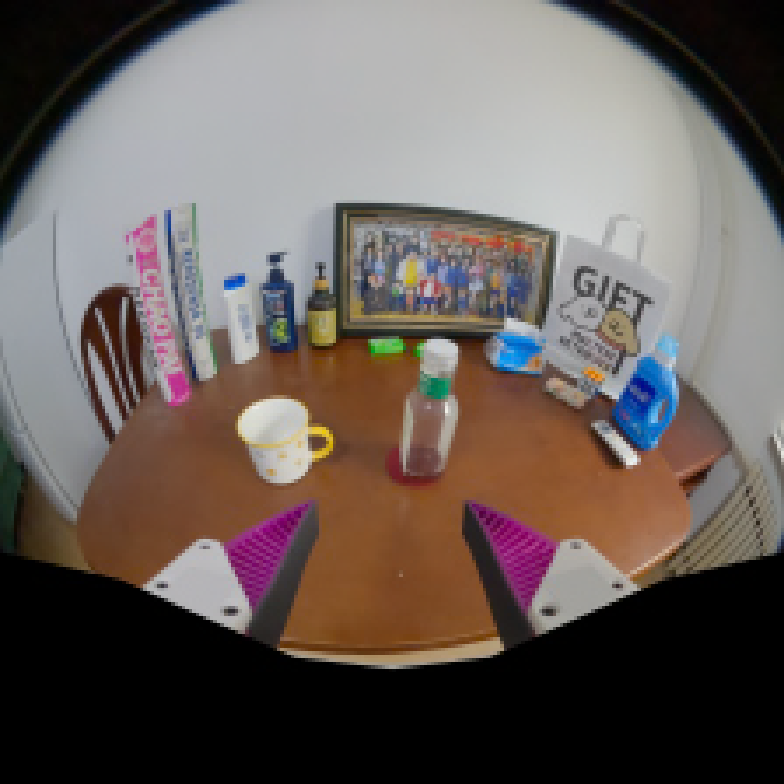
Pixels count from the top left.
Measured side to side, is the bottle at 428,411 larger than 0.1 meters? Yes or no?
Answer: no
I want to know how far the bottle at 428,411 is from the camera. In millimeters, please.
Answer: 343 millimeters from the camera.
